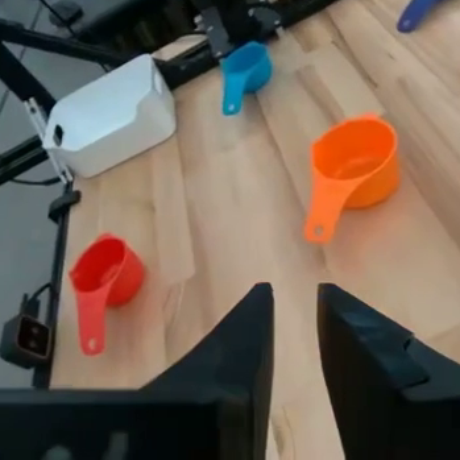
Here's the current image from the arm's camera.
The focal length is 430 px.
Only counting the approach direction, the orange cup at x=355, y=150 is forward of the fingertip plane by 35.9 centimetres.
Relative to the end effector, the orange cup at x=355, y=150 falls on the right.
